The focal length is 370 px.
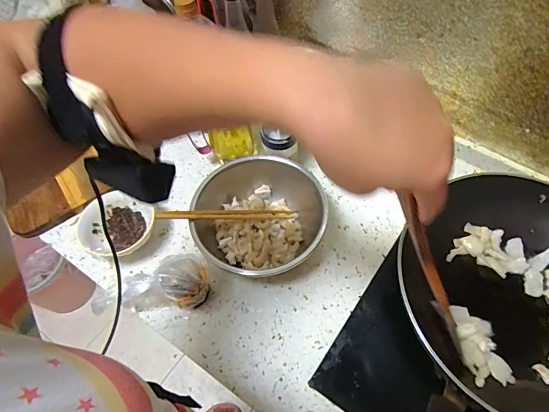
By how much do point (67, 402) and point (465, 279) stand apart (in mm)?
489

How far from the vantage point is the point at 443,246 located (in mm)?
526

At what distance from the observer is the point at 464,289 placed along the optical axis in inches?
19.78

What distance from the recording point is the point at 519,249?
52.4cm

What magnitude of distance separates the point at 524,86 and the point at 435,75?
0.14 meters

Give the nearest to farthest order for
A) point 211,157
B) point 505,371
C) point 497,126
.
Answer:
point 505,371 < point 497,126 < point 211,157

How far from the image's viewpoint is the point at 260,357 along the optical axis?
556 mm

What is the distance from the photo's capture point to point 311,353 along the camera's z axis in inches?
21.81

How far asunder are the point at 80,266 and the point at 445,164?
634 millimetres

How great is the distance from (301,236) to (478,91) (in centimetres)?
39.6

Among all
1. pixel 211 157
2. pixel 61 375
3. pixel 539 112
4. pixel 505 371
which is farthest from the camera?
pixel 211 157

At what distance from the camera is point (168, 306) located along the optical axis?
1.990ft

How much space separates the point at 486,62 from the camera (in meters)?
0.58

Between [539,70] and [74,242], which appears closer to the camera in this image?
[539,70]

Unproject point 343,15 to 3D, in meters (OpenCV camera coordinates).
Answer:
(0.133, -0.359, 0.703)

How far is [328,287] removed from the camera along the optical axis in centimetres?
60.6

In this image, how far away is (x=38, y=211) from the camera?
0.69 metres

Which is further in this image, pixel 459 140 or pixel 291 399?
pixel 459 140

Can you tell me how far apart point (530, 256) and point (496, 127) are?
9.89 inches

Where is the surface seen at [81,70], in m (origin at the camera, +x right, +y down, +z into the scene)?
(-0.114, -0.080, 0.232)

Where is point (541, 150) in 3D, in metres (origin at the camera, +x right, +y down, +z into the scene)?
(0.473, -0.097, 0.626)

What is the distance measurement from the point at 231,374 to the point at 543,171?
648 millimetres

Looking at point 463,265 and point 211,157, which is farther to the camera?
point 211,157
